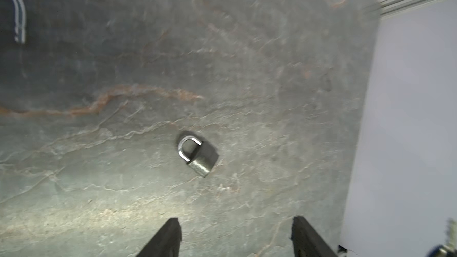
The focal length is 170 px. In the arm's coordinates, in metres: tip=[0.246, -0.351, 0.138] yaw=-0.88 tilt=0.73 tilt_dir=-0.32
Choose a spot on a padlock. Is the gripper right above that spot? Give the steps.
Padlock: at (203, 159)
Going straight down, the gripper lands at: (163, 169)
Gap right in the image ≈ 0.041 m
Gap up in the image ≈ 0.007 m
Image right, in the arm's axes = (cos(yaw), sin(yaw)) = (cos(-0.88), sin(-0.88)) = (0.637, -0.771)
Image up, in the arm's axes = (-sin(yaw), cos(yaw)) = (0.771, 0.637)
Move = gap right × image right + gap up × image up = 0.041 × (0.637, -0.771) + 0.007 × (0.771, 0.637) = (0.032, -0.027) m
Target = tip + move = (0.246, -0.351) + (0.032, -0.027) = (0.278, -0.378) m
Length of the move = √(0.032² + (-0.027)²) = 0.042 m
Lined up (within 0.02 m)? 0.042 ≥ 0.02, so no
